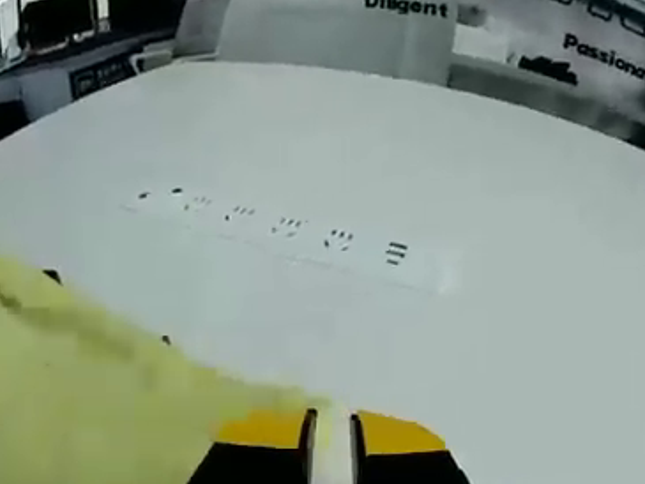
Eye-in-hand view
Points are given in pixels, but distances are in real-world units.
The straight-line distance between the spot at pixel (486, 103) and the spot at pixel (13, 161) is 825 mm.
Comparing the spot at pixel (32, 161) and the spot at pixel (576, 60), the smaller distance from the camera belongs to the spot at pixel (32, 161).
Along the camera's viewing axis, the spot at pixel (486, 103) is 644 mm out.
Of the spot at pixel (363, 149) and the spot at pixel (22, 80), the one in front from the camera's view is the spot at pixel (363, 149).
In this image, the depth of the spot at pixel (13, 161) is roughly 395 mm.
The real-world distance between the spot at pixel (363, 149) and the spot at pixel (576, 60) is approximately 2279 mm.
